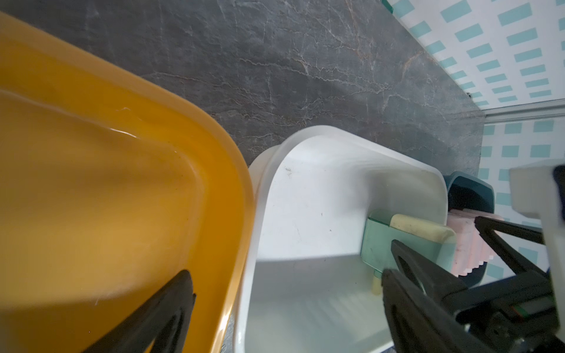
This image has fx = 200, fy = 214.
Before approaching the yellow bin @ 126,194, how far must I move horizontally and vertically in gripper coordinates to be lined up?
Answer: You'd move 9.8 centimeters left and 2.1 centimeters up.
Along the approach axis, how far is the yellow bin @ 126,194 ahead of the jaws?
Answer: Approx. 4.0 centimeters.
